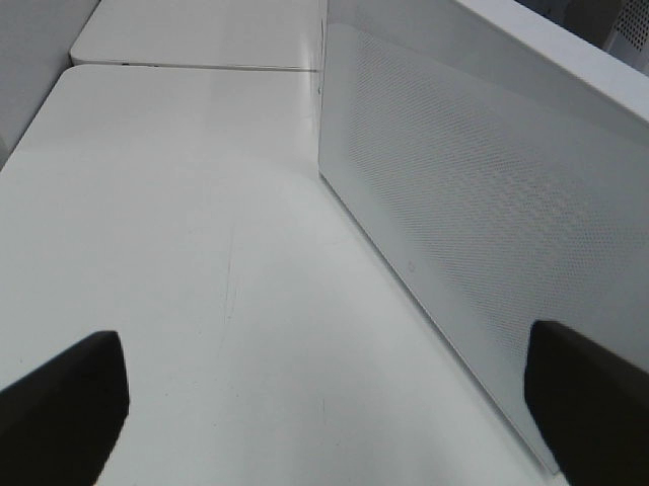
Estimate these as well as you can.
Not the pixel distance, the real one: how far is the spot at pixel [423, 125] from the spot at pixel [181, 340]?

Around 256 millimetres

Not the pixel distance, the real one: how far is the spot at pixel [511, 245] from the spot at pixel [213, 85]?

Around 480 millimetres

Not the pixel distance, the real one: how far is the spot at pixel [116, 30] from the spot at pixel [550, 115]?

Around 685 millimetres

